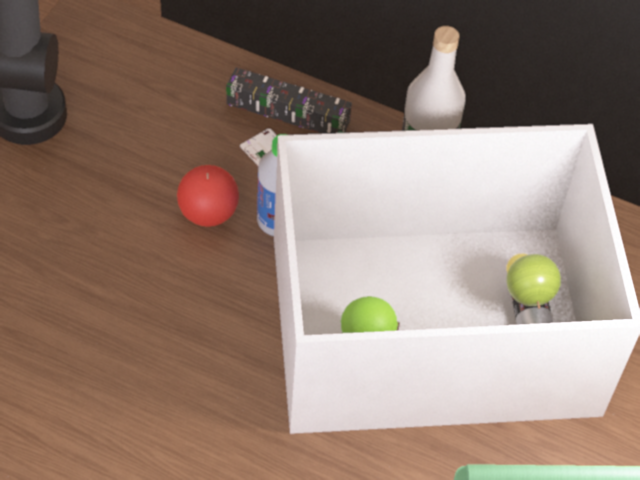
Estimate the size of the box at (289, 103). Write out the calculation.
True size ~ 18.3 cm
Edge pixels: (227, 84), (349, 121)
Size in pixels = sqrt((349 - 227)**2 + (121 - 84)**2) = 127 px
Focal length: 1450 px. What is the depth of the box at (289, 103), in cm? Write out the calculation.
Distance from the camera = focal length * true size / size in pixels = 1450 * 18.3 / 127 = 208.9 cm
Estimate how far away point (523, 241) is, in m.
2.00
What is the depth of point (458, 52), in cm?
238.0
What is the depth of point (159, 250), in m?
1.97
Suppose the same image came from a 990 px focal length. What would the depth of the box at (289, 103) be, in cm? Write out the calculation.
Distance from the camera = focal length * true size / size in pixels = 990 * 18.3 / 127 = 142.7 cm
